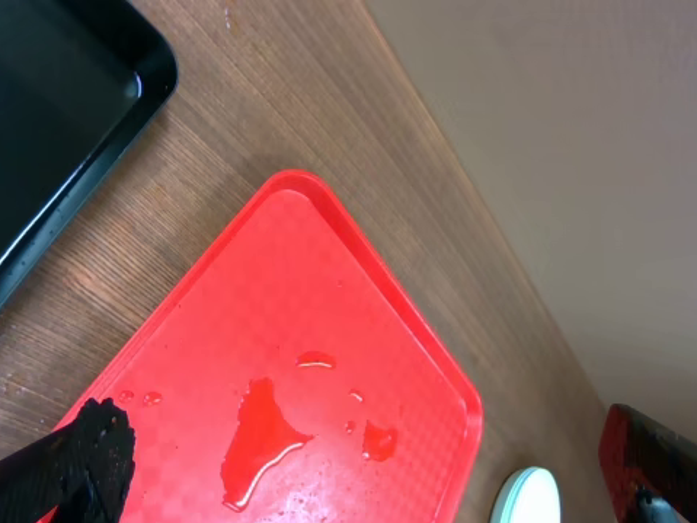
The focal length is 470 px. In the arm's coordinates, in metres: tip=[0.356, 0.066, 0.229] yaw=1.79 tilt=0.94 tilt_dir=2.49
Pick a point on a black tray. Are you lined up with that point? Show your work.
Black tray: pixel (40, 77)
Going straight down, the gripper lands at: (51, 348)
Error right in the picture: about -0.015 m
Error up in the picture: about 0.152 m
Picture right, in the arm's axes = (cos(yaw), sin(yaw)) = (cos(1.79), sin(1.79)) = (-0.217, 0.976)
Picture up, in the arm's axes = (-sin(yaw), cos(yaw)) = (-0.976, -0.217)
Move = error right * picture right + error up * picture up = -0.015 * (-0.217, 0.976) + 0.152 * (-0.976, -0.217) = (-0.145, -0.048) m
New position = tip + move = (0.356, 0.066) + (-0.145, -0.048) = (0.211, 0.018) m
Distance to move = sqrt((-0.145)^2 + (-0.048)^2) = 0.153 m
Lined up (within 0.02 m)? 0.153 >= 0.02, so no
